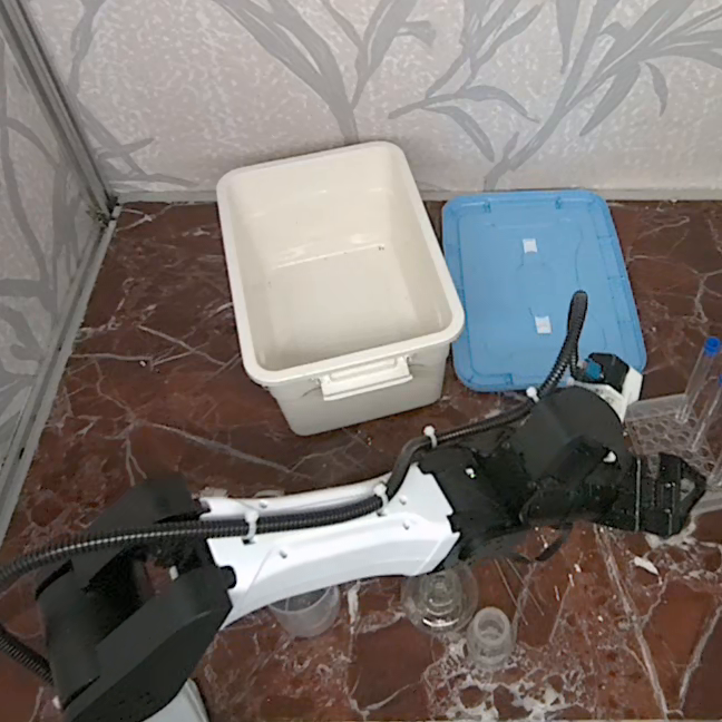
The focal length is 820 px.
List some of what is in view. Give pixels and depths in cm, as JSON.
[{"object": "white plastic storage bin", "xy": [343, 299], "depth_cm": 111.4}, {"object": "small clear glass beaker", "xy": [490, 650], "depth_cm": 82.4}]
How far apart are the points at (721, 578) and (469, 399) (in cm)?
34.6
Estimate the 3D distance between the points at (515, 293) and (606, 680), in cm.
48.9
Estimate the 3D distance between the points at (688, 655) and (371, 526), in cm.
47.2
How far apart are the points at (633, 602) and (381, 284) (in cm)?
51.6
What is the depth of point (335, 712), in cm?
79.5
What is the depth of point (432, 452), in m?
0.61
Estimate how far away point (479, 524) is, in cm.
57.6
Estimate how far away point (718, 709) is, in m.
0.80
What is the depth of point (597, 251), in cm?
116.9
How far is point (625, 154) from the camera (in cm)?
123.1
